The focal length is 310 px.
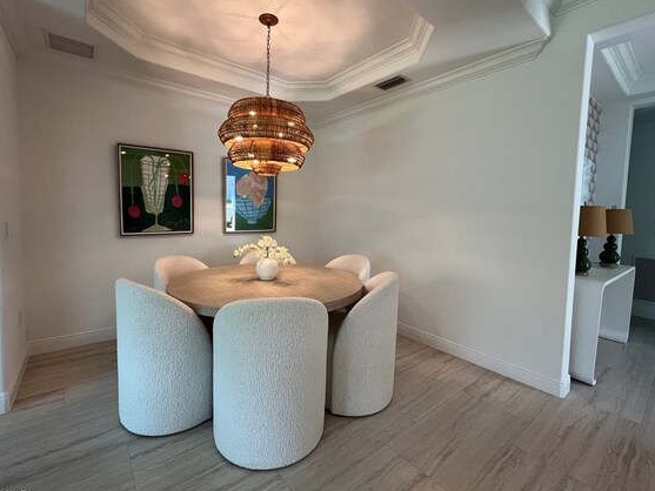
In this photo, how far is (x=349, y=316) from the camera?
1955mm

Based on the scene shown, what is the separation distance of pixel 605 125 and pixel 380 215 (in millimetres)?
2943

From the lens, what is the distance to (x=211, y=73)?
2.94 metres

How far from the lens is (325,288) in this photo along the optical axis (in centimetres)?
220

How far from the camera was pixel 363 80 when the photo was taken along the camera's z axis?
3100 millimetres

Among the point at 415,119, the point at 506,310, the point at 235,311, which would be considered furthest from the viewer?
the point at 415,119

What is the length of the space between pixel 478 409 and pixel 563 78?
240cm

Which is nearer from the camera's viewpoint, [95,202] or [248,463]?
[248,463]

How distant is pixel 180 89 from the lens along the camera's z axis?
3.13m

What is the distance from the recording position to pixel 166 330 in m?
1.66

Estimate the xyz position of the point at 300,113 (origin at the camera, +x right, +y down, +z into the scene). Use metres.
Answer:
(-0.19, -0.91, 2.06)

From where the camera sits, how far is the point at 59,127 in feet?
8.51

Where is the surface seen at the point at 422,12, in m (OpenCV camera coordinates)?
(0.63, -1.56, 2.01)

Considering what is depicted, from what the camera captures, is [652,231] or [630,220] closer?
[630,220]

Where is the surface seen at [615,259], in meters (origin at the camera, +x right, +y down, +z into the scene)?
(2.85, 0.12, 3.19)

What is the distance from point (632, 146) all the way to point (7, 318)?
7270mm

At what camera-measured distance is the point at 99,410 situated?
6.60 ft

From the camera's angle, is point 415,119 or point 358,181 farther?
point 358,181

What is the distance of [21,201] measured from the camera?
249 cm

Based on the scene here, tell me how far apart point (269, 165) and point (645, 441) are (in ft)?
9.46

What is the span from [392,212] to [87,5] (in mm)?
3044

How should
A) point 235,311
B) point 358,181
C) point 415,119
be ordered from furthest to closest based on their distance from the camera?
point 358,181 > point 415,119 > point 235,311

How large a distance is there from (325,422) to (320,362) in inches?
23.4
